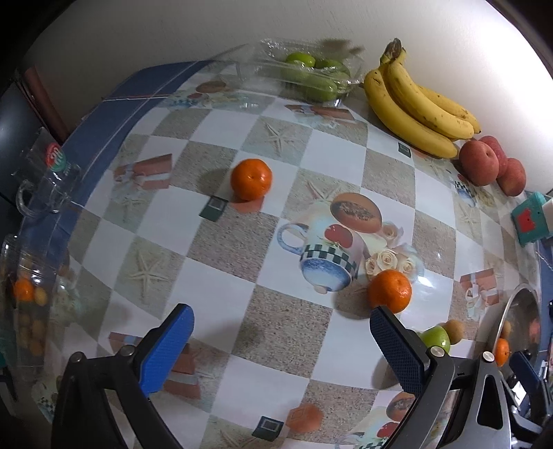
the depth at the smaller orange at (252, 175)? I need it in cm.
16.8 cm

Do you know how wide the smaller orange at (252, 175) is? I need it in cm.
3.5 cm

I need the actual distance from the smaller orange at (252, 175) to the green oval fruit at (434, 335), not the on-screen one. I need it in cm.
20.5 cm

